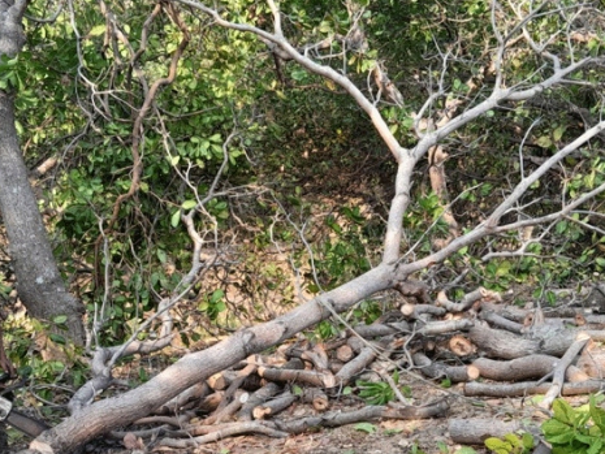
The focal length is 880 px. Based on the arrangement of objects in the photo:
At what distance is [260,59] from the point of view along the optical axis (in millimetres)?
8638

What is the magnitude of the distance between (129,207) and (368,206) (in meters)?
4.34

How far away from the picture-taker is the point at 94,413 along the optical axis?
495 cm

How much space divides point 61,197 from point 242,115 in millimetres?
1905

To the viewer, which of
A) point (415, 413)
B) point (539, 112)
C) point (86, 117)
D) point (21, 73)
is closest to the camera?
point (415, 413)

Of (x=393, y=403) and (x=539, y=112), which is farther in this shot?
(x=539, y=112)

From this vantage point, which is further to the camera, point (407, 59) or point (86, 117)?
point (407, 59)

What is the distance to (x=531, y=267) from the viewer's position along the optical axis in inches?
284

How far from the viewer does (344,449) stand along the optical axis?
465 cm

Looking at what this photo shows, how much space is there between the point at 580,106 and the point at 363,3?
3.70 m

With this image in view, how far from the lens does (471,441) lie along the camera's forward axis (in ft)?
14.5

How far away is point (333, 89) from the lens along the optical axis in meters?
7.94

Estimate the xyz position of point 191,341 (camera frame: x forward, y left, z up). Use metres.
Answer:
(6.92, 0.88, -0.91)

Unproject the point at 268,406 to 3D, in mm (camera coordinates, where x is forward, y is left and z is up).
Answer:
(5395, 209, -1108)

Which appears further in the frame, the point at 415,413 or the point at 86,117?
the point at 86,117

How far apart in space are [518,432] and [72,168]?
462 centimetres

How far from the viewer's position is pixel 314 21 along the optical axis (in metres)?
7.99

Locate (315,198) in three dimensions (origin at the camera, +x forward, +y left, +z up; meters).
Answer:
(10.55, -0.15, 0.34)

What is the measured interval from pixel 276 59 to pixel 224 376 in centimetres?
341

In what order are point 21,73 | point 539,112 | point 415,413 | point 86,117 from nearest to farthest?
point 415,413
point 21,73
point 86,117
point 539,112

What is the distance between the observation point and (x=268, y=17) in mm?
7851

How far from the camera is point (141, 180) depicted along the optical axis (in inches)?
281

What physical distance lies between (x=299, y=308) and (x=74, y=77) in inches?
113
